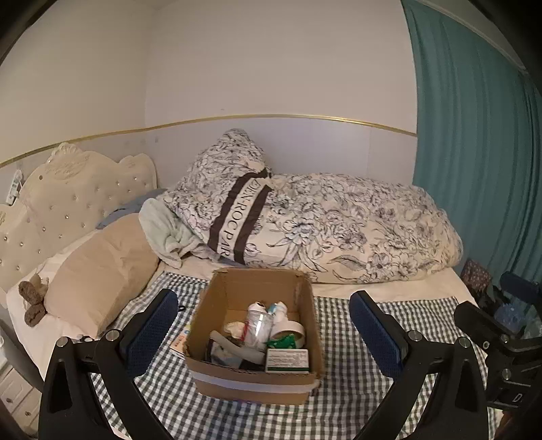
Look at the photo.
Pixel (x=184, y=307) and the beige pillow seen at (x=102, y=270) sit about 11.6 inches from each other.
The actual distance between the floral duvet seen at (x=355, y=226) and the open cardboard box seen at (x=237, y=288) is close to 17.7 inches.
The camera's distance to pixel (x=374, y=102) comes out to 38.1 inches.
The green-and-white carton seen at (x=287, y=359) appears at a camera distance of 12.7 inches.
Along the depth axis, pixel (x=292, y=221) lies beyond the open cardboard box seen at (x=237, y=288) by 5.6 inches.
